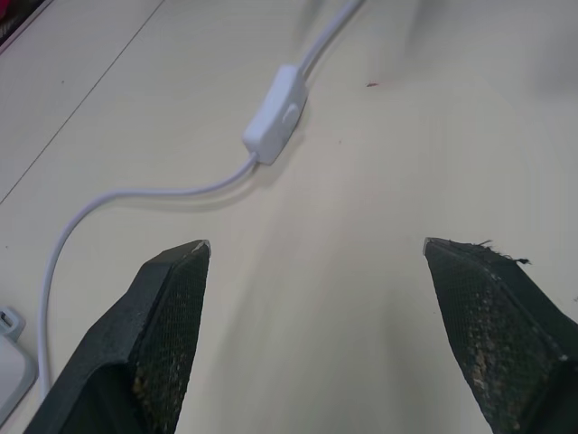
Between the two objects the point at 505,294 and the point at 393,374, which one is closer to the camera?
the point at 505,294

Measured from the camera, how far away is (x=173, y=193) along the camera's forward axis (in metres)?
0.22

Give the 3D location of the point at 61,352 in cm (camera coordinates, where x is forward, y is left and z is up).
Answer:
(19.0, 12.3, -7.3)

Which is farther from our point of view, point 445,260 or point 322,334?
point 322,334

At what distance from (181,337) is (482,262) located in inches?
2.62

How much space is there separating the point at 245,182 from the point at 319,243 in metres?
0.06

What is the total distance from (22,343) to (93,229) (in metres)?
0.07

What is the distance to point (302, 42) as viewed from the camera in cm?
25.2

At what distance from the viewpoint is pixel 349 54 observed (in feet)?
0.76

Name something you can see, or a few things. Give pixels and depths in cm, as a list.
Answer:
- switch [275, 115]: 20.0 cm

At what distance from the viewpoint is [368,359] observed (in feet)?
0.47

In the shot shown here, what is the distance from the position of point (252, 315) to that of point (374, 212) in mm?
78

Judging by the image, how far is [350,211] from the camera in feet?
0.60

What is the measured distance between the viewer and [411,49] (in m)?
0.22

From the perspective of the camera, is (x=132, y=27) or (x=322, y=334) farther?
(x=132, y=27)

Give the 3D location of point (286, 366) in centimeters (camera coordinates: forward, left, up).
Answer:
(15.5, 0.1, -6.5)

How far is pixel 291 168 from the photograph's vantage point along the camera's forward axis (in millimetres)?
204

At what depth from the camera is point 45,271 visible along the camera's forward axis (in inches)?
8.56
